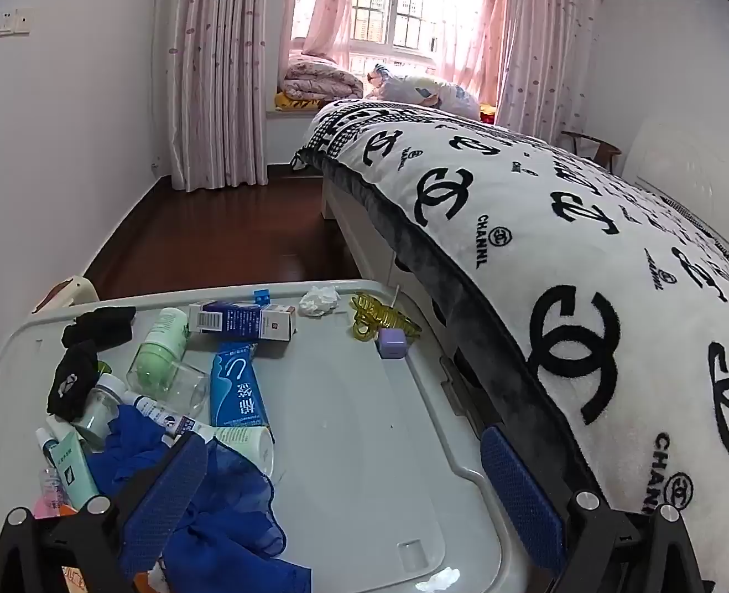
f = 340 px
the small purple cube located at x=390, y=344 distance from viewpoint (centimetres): 37.2
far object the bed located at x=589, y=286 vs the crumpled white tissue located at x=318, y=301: crumpled white tissue
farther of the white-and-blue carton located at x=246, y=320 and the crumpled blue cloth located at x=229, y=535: white-and-blue carton
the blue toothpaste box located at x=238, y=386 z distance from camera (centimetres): 29.8
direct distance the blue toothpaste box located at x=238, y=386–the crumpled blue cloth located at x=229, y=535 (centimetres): 15.0
